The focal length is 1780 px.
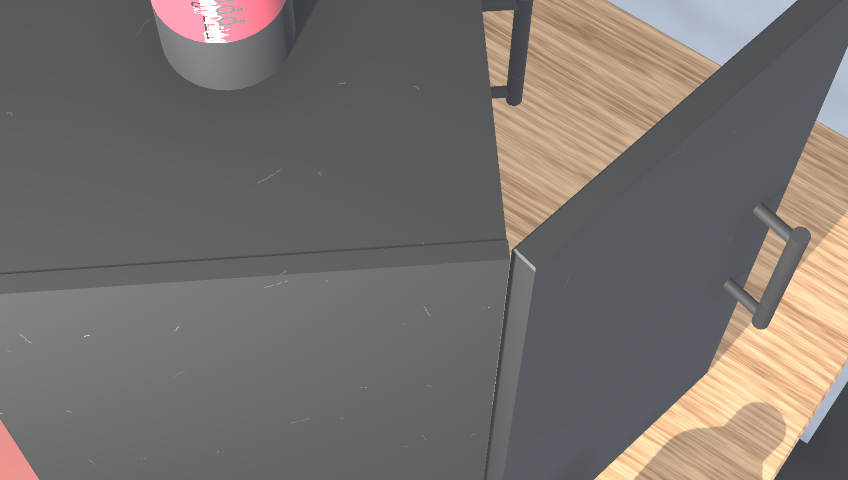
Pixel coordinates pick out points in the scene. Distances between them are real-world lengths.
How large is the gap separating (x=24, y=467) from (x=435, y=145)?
1.994 ft

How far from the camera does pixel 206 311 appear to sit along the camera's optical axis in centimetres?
77.1

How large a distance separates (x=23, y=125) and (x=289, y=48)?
12.0cm

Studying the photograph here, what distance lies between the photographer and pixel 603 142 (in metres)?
1.377

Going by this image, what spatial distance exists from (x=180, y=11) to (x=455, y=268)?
15.6cm

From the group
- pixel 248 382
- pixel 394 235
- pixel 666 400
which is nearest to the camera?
pixel 394 235

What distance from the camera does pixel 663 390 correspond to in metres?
1.206

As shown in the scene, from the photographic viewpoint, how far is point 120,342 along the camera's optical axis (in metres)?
0.796

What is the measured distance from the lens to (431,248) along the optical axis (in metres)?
0.748

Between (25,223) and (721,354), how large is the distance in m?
0.680

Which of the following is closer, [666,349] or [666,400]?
[666,349]

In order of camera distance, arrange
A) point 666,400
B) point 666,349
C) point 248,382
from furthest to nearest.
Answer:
point 666,400, point 666,349, point 248,382

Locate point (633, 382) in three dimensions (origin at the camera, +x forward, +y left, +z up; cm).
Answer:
(110.0, -13.0, -8.8)

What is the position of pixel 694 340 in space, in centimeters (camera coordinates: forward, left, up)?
(115.5, -17.6, -6.5)

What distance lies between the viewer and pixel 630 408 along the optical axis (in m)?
1.160

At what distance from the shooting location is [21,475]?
126.1 cm

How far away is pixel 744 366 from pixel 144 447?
0.531 meters

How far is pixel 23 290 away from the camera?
738 millimetres

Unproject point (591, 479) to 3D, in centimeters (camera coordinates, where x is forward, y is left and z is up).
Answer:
(125.1, -11.8, -16.9)

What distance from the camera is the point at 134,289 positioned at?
0.744 metres

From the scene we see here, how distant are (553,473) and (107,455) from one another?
311mm

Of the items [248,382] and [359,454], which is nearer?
[248,382]

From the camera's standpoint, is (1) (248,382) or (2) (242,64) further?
(1) (248,382)
